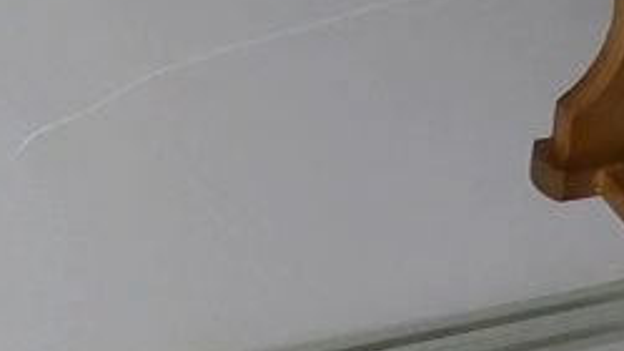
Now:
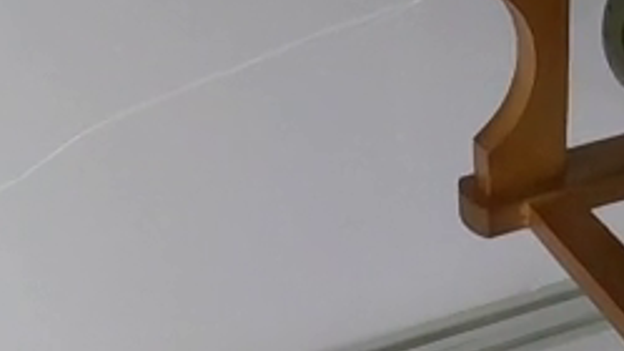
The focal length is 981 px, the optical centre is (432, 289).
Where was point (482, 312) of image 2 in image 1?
[513, 307]
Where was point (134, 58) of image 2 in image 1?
[212, 6]
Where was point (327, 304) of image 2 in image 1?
[363, 283]
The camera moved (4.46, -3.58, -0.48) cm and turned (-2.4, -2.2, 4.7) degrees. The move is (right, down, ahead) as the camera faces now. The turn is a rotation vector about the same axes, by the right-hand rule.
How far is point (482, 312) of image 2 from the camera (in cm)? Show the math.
In image 1: (513, 307)
Lens distortion: small
Corrected for the turn = (513, 307) rotated by (2.4, 2.2, -4.7) degrees = (551, 258)
Shift in x = 551 - 482 = 69 px
Pixels from centre = 551 - 432 = 119 px
Depth = (focal length * move right - pixels from centre * move ahead) / shift = (981 * 4.46 - 119 * (-0.48)) / 69 = (4375.26 - (-57.12)) / 69 = 4432.38 / 69 = 64.2 cm
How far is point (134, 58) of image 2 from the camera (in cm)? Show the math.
In image 1: (212, 6)
Lens distortion: small
Corrected for the turn = (212, 6) rotated by (2.4, 2.2, -4.7) degrees = (225, -19)
Shift in x = 225 - 134 = 91 px
Pixels from centre = 225 - 432 = -207 px
Depth = (focal length * move right - pixels from centre * move ahead) / shift = (981 * 4.46 - (-207) * (-0.48)) / 91 = (4375.26 - 99.36) / 91 = 4275.9 / 91 = 47.0 cm
